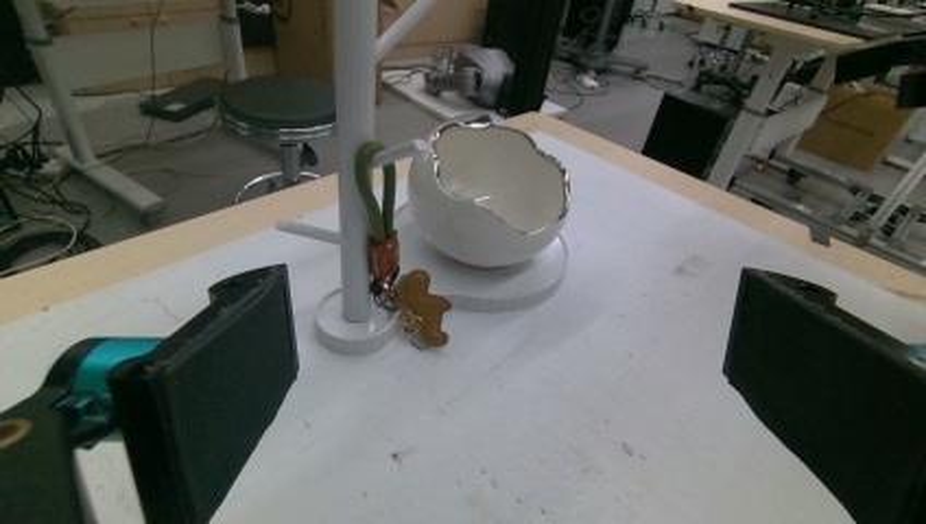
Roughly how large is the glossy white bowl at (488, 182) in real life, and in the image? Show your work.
Real span ≈ 13.6 cm
Edge pixels: (409, 195), (568, 195)
Span in the image = 568 - 409 = 159 px
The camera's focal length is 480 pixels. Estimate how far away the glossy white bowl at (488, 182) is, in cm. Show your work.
Depth = focal length × real span / span in the image = 480 × 13.6 / 159 = 41.1 cm
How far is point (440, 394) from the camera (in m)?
0.317
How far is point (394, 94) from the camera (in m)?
2.593
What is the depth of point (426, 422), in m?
0.299
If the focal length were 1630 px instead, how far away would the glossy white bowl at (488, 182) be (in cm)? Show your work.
Depth = focal length × real span / span in the image = 1630 × 13.6 / 159 = 139.4 cm
